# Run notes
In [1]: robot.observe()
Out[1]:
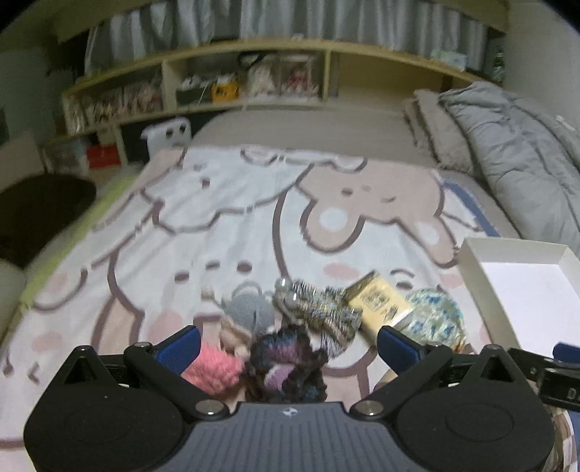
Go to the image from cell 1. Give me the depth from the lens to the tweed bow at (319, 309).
268 mm.
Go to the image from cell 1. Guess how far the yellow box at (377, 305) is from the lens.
273 mm.
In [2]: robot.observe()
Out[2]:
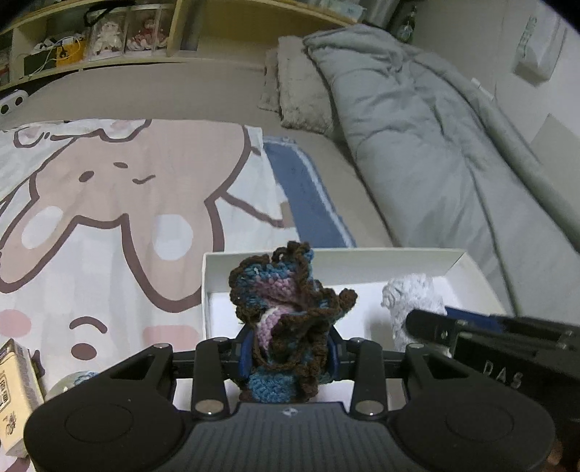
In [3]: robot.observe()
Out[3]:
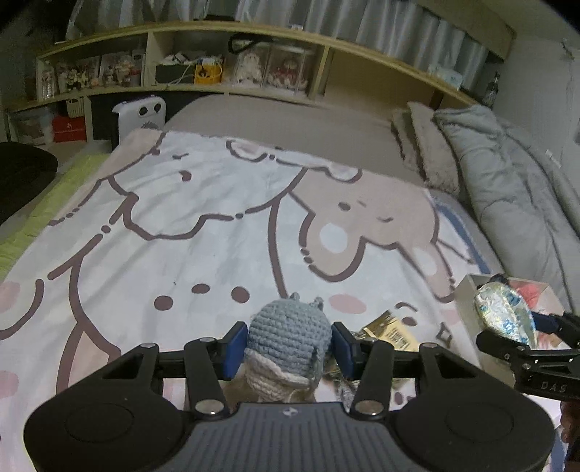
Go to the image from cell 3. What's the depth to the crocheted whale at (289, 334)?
125 mm.
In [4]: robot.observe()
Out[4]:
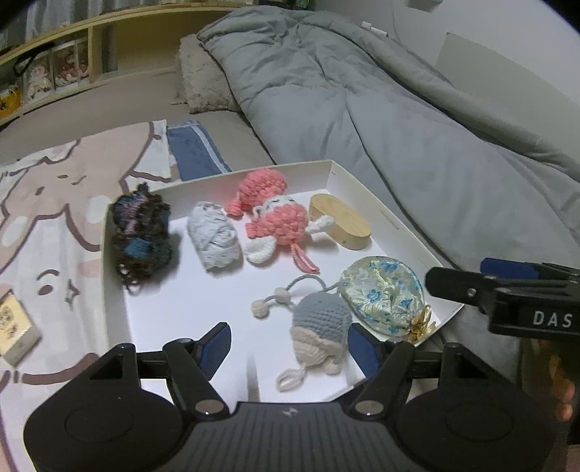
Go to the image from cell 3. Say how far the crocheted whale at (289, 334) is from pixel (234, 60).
1128 mm.
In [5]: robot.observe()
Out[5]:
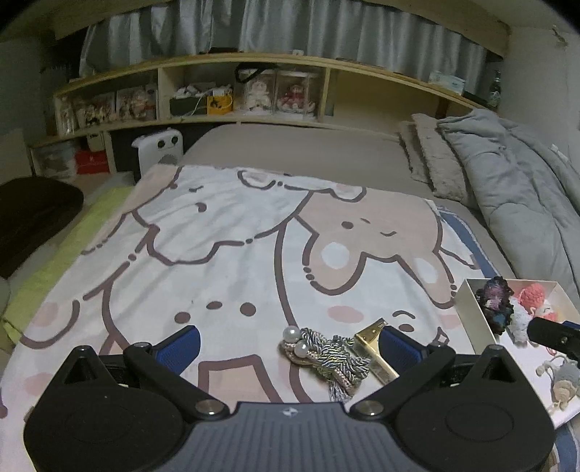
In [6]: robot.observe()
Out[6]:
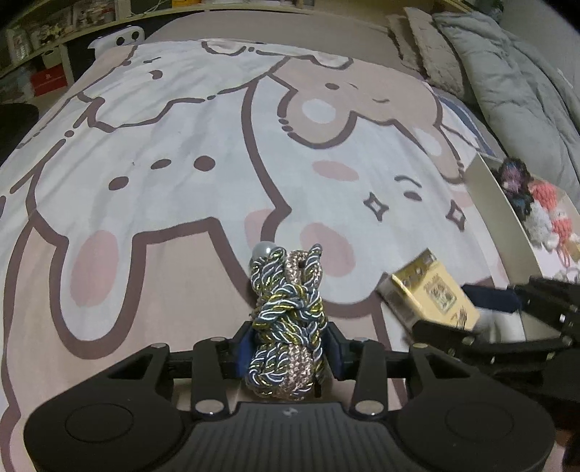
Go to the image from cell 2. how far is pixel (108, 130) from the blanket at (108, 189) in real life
165 mm.
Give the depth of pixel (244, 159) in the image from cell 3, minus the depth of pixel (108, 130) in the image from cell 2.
165 mm.
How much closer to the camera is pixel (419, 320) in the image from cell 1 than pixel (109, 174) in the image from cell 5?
835 mm.
